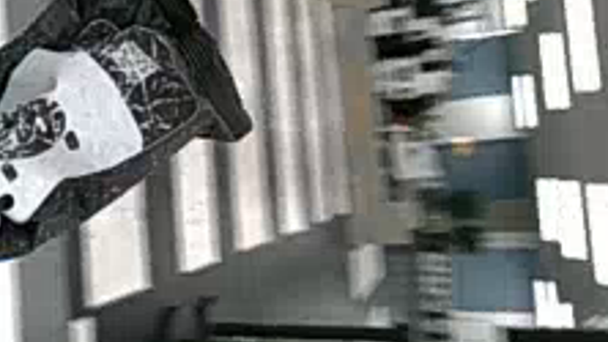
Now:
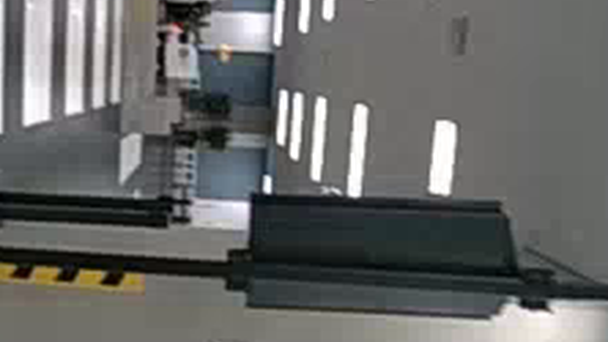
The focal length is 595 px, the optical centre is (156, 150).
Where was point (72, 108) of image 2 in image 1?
[294, 225]
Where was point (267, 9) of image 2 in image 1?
[506, 90]
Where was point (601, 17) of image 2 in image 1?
out of view
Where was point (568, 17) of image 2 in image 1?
out of view
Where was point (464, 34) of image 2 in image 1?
out of view
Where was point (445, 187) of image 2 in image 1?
out of view
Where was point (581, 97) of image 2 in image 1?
out of view
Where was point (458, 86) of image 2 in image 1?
out of view
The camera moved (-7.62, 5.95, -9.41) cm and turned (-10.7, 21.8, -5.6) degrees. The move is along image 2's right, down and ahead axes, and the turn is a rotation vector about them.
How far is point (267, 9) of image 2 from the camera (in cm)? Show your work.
In image 1: (506, 90)
Lens distortion: small
Without the rotation = (506, 90) rotated by (10.7, -21.8, 5.6) degrees = (261, 10)
Parallax in x = 261 - 267 = -6 px, too small to triangulate
Depth: about 1149.5 cm
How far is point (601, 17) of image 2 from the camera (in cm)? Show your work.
In image 1: out of view, so can't triangulate
Depth: about 257.9 cm
